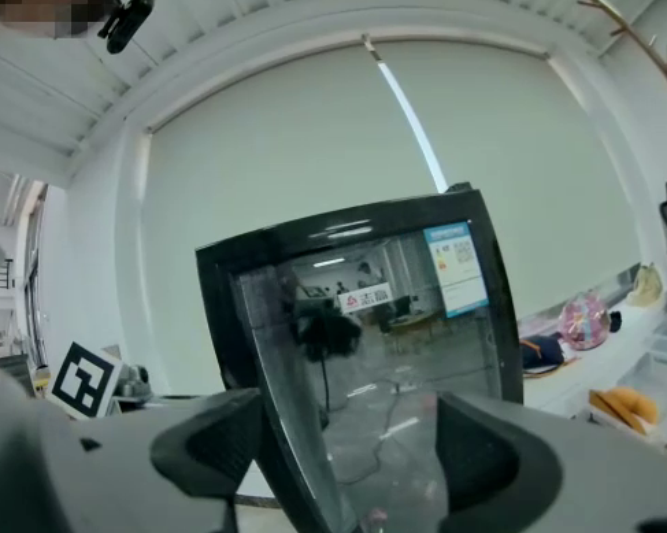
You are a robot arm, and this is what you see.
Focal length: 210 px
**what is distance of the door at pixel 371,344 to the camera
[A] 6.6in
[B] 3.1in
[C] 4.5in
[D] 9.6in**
D

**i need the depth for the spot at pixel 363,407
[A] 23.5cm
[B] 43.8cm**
A

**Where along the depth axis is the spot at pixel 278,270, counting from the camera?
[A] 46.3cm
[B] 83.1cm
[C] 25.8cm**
C

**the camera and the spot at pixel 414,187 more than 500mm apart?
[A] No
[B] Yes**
B

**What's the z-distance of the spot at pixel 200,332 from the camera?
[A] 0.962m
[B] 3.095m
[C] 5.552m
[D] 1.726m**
A

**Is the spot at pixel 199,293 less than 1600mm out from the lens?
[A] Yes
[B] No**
A

